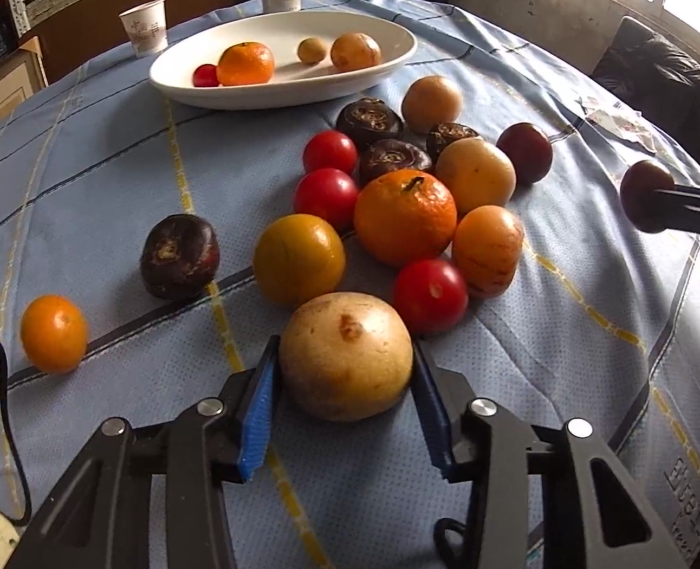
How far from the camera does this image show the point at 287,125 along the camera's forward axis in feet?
0.70

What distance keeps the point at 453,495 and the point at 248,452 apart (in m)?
0.07

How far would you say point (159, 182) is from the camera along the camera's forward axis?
0.606 ft

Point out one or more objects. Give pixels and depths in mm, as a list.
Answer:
- tan round fruit (345, 356): 94 mm
- white bowl (221, 92): 181 mm

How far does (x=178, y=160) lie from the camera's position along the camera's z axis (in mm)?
196

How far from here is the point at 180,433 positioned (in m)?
0.07

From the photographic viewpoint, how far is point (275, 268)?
0.12 m

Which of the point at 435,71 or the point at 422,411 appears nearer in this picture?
the point at 422,411

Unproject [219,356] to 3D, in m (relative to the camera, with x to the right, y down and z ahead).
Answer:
(-0.054, 0.031, 0.130)

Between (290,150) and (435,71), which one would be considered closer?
(290,150)

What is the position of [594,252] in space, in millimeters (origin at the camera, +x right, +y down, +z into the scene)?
(144, -16, 157)

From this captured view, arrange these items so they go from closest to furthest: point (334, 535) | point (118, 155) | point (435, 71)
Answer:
1. point (334, 535)
2. point (118, 155)
3. point (435, 71)

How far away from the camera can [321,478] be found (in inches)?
4.05

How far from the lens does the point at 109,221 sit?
168 mm

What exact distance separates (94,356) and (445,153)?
8.23 inches

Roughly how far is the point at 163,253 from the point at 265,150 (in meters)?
0.10

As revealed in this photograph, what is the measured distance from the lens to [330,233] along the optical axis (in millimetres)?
129

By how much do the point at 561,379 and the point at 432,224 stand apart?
0.09 metres
